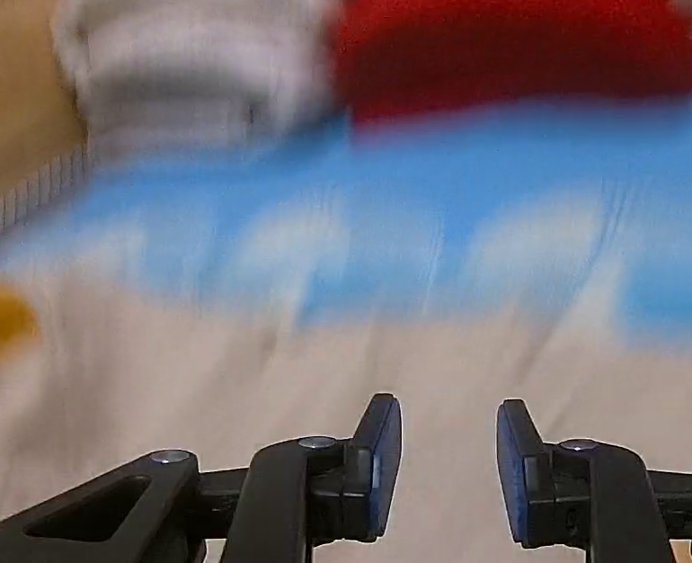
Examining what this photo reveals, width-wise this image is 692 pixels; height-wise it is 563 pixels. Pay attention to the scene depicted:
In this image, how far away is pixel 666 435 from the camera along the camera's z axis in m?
0.31

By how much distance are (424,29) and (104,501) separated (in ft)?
3.11

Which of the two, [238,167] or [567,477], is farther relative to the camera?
[238,167]

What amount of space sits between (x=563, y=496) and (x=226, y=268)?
2.305 ft

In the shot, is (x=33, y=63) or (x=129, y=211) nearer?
(x=129, y=211)

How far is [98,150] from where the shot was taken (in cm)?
132.8

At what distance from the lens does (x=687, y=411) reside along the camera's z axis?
32.3 cm

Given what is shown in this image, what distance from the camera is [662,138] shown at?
0.80 metres

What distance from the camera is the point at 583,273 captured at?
574 mm

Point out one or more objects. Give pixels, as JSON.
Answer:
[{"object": "large beige garment", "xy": [295, 417]}]

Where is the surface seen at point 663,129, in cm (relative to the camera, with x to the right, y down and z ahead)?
(42.6, -20.6, 82.3)

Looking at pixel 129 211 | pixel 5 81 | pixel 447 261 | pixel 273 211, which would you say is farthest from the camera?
pixel 5 81

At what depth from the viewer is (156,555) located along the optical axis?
7.2 centimetres

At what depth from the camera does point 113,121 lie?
4.153 feet

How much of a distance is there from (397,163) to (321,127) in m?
0.24

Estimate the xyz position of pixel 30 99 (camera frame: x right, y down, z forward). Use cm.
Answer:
(-65.8, -35.8, 123.7)

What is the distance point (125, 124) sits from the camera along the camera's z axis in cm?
125.8

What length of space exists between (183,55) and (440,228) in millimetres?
632
